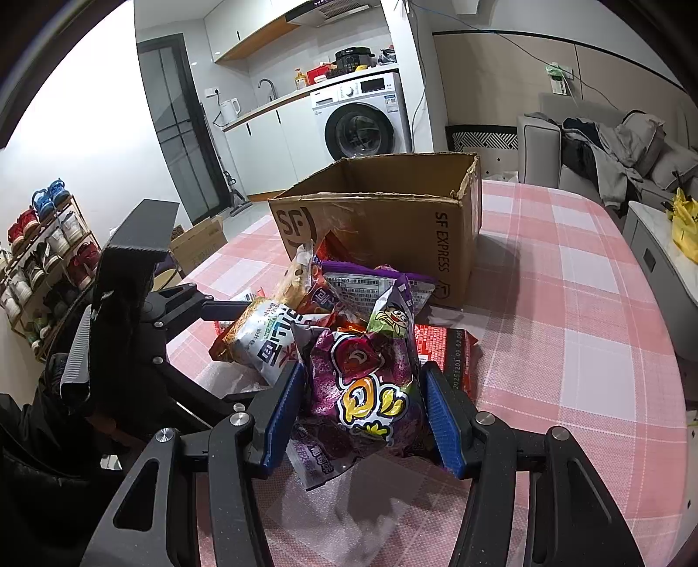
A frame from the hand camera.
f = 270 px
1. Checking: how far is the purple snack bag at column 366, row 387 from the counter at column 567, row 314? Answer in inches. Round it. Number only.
9
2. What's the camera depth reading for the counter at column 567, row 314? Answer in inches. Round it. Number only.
8
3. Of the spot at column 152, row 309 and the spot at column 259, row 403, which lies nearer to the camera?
spot at column 259, row 403
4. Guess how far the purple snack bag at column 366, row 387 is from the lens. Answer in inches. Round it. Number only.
4
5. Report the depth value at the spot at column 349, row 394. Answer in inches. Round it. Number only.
4
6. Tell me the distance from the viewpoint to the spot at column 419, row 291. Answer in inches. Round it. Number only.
9
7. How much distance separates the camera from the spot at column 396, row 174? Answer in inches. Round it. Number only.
14
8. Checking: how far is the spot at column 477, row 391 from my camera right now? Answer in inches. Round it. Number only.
7
